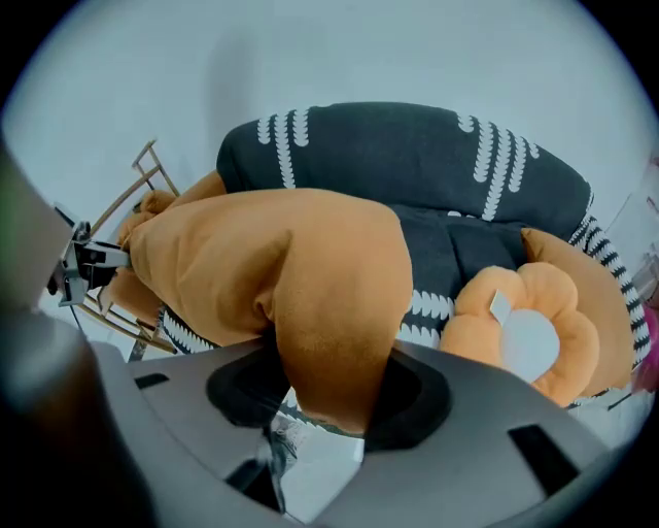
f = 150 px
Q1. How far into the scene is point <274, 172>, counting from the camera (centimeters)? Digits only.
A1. 46.8

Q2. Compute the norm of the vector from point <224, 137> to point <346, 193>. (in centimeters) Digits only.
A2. 51.7

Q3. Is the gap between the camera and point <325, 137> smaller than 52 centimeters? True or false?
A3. true

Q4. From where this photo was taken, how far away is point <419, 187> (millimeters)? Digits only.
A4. 384

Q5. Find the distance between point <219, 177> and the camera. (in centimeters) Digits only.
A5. 45.8

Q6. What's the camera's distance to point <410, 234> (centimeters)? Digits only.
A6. 36.4

